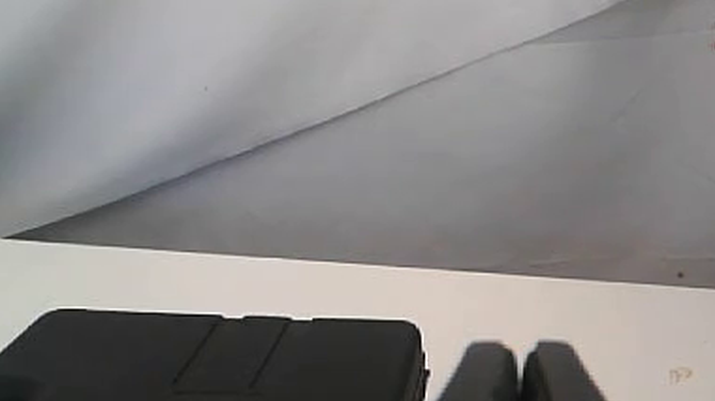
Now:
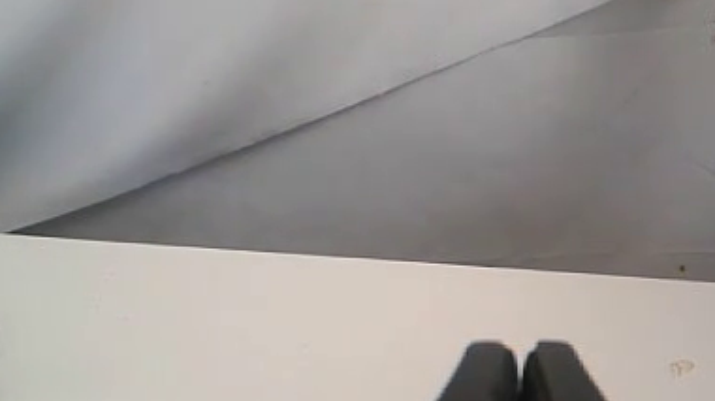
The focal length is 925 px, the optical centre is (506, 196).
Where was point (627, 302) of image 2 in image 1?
[626, 308]
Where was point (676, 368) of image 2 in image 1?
[675, 374]
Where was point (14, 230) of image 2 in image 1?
[11, 235]
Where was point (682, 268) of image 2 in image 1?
[681, 274]
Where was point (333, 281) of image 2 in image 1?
[333, 286]
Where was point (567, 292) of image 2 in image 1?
[566, 298]
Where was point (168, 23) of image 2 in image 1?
[168, 29]
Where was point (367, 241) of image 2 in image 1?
[367, 247]
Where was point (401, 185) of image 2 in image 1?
[401, 191]
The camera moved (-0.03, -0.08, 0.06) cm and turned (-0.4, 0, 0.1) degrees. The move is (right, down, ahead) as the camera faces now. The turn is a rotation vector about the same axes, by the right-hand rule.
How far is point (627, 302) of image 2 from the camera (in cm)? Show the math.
Match in image 1: (626, 308)
Lens distortion: small
Corrected for the turn = (626, 308) rotated by (0.4, 0, -0.1) degrees = (626, 301)
Shift in x = 626 - 627 = -1 px, too small to triangulate
Depth by eye: about 65.5 cm
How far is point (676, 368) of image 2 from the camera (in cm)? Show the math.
Match in image 1: (675, 374)
Lens distortion: small
Corrected for the turn = (675, 374) rotated by (0.4, 0, -0.1) degrees = (675, 367)
Shift in x = 675 - 676 = -1 px, too small to triangulate
Depth by eye: about 57.7 cm
